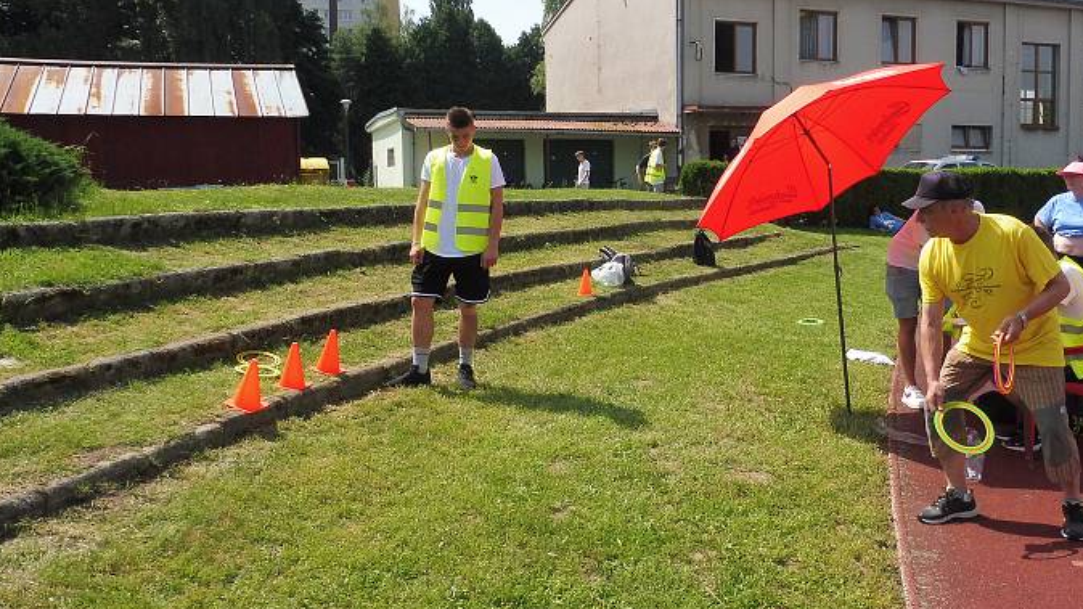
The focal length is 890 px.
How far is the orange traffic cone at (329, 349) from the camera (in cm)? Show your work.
Edge pixels: (331, 329), (336, 376)
Real size ≈ 33.0 cm
Size in the image = sqrt((336 - 331)^2 + (376 - 329)^2) = 47 px
Distance from the camera = focal length * real size / size in the image = 890 * 33.0 / 47 = 624.9 cm
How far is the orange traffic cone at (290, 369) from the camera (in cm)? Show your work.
Edge pixels: (294, 341), (294, 391)
Real size ≈ 32.1 cm
Size in the image = 391 - 341 = 50 px
Distance from the camera = focal length * real size / size in the image = 890 * 32.1 / 50 = 571.4 cm
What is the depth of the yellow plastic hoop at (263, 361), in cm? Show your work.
Edge pixels: (236, 362), (282, 366)
Real size ≈ 32.2 cm
Size in the image = sqrt((282 - 236)^2 + (366 - 362)^2) = 46 px
Distance from the camera = focal length * real size / size in the image = 890 * 32.2 / 46 = 623.0 cm
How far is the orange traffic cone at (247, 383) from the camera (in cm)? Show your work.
Edge pixels: (257, 359), (229, 409)
Real size ≈ 34.1 cm
Size in the image = sqrt((257 - 229)^2 + (409 - 359)^2) = 57 px
Distance from the camera = focal length * real size / size in the image = 890 * 34.1 / 57 = 532.4 cm
